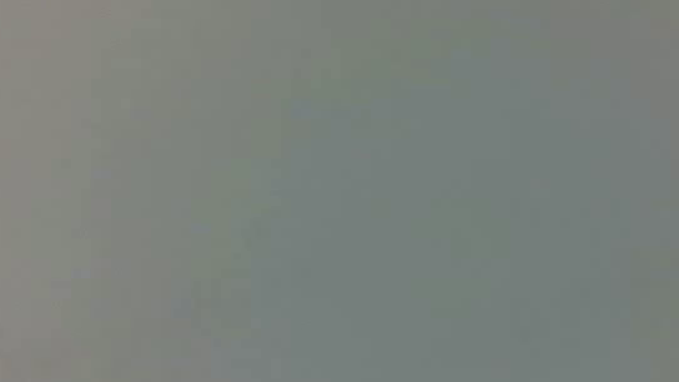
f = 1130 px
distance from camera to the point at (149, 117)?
Approximately 56.5 centimetres.

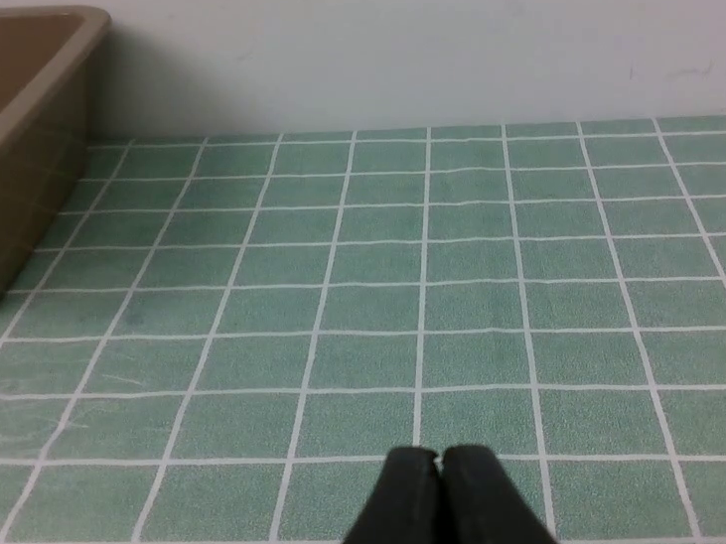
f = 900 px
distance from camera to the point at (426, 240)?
Approximately 47.0 centimetres.

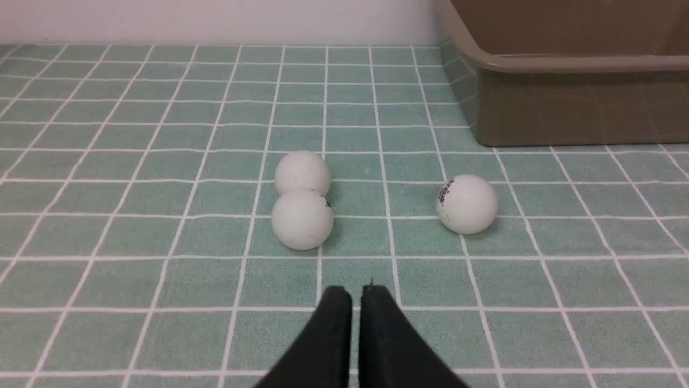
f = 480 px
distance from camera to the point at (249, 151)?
Approximately 39.7 centimetres.

